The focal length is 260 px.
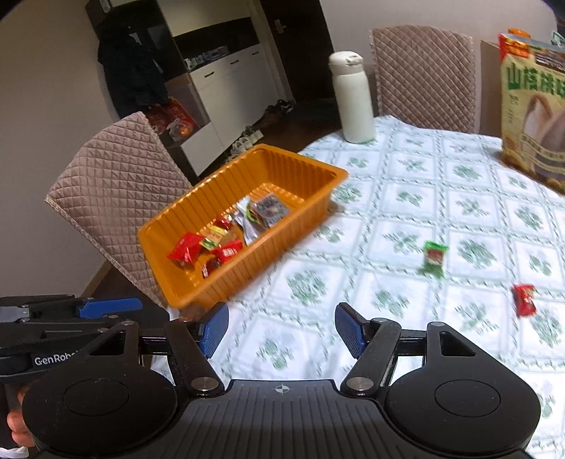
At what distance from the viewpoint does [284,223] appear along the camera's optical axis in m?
0.29

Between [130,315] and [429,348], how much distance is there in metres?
0.18

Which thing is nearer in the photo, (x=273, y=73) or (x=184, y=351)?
(x=184, y=351)

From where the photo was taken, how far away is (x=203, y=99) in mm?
1885

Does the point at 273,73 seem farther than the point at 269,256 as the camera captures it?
Yes

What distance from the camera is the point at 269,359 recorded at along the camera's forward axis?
10.21 inches

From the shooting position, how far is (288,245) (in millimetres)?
350

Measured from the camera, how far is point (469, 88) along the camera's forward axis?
2.282 ft

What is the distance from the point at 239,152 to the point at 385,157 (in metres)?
1.98

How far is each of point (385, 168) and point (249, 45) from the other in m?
2.79

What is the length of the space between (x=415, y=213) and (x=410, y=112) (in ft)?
2.79

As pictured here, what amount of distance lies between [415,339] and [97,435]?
96 millimetres

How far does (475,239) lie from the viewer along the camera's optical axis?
27.1 cm

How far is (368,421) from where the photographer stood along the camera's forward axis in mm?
44

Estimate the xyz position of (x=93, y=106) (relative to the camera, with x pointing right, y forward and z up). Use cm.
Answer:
(-138.1, 136.2, 101.2)

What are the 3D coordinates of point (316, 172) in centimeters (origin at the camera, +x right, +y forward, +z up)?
(4.9, 36.4, 10.2)

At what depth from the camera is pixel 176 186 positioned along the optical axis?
33.96 inches

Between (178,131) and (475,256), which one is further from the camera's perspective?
(178,131)

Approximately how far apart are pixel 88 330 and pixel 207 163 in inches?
85.28

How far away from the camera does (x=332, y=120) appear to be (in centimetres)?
230.1

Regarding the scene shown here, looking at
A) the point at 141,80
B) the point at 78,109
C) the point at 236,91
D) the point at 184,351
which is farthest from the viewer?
the point at 236,91

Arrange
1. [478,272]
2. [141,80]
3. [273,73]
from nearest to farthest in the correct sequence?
[478,272] → [141,80] → [273,73]

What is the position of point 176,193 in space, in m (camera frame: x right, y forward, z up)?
(-0.370, 0.867, 0.179)
